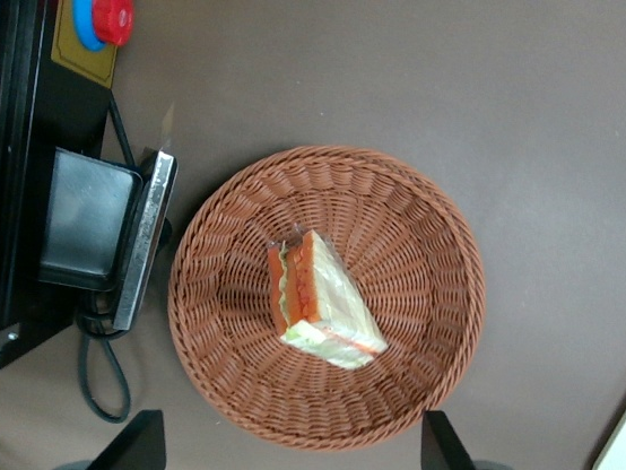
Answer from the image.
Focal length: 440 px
Where would you grab the red button @ 101,17, its right or left side, to pull it in toward the middle of the image?

right

Would a small rightward shift of the gripper, as seen by the wrist camera, take it away from or toward the red button @ 101,17?

away from

With the least rotation, the arm should get the round reddish-brown wicker basket @ 417,259 off the edge of the image. Should the camera yaw left or right?

left

